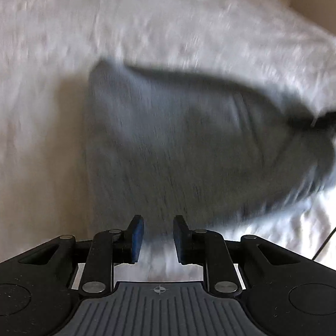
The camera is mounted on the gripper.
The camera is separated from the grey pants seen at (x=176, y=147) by 0.24m.
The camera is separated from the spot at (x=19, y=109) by 0.25m.
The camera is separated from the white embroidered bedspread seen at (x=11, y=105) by 0.25m.
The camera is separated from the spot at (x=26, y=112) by 0.25m.
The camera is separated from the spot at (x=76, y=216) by 0.21m.
